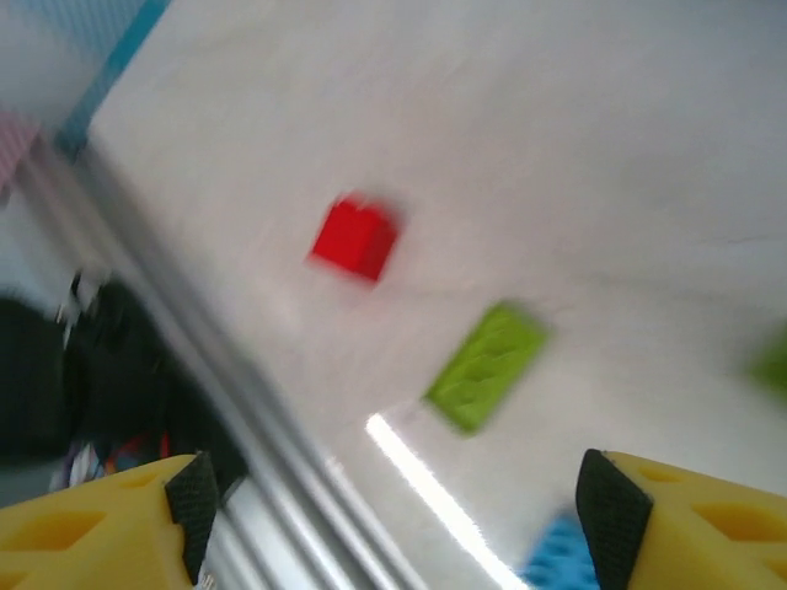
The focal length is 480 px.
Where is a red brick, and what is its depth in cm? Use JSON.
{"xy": [353, 237], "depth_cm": 25.9}
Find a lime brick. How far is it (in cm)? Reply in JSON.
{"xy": [486, 366], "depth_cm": 23.8}
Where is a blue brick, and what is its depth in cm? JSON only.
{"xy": [560, 559], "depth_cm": 20.2}
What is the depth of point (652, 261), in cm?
22.5
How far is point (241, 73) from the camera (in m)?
0.37
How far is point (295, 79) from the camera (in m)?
0.34
